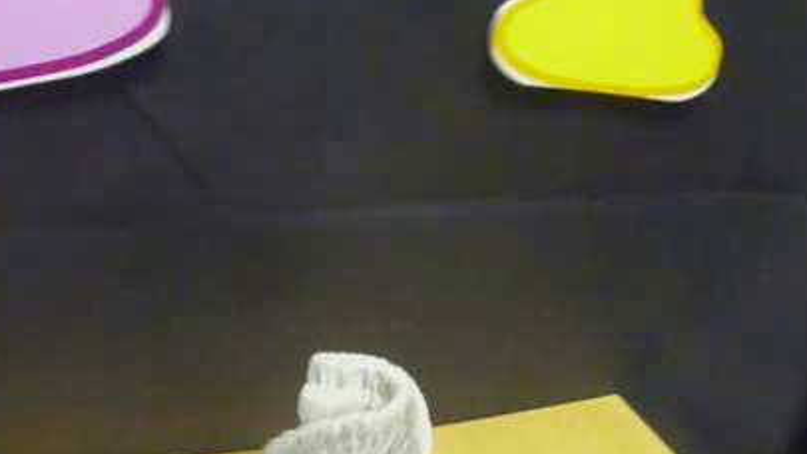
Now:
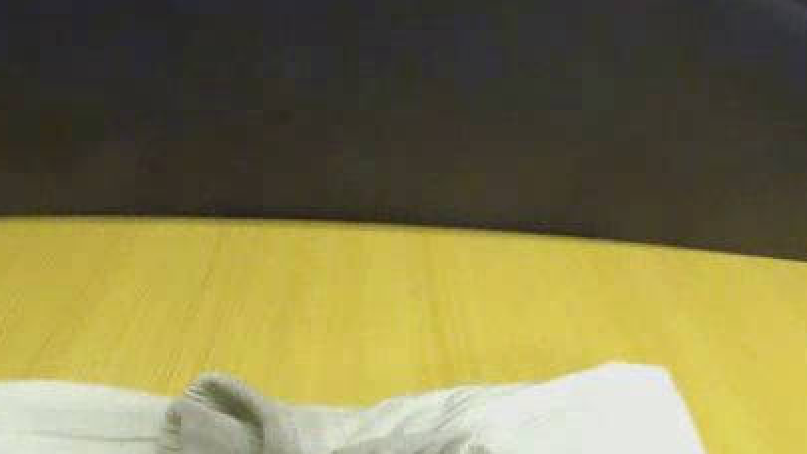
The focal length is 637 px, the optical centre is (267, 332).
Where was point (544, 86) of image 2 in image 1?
[151, 344]
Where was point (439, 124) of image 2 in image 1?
[74, 388]
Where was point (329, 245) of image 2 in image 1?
out of view
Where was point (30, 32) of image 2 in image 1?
out of view
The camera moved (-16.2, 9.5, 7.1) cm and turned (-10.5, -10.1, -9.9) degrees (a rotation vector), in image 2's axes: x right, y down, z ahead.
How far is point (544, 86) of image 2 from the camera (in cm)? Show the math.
In image 1: (151, 344)
Lens distortion: too large to triangulate
Depth by eye ≈ 32.8 cm
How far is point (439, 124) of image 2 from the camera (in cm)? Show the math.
In image 1: (74, 388)
Lens distortion: too large to triangulate
Depth by eye ≈ 36.6 cm
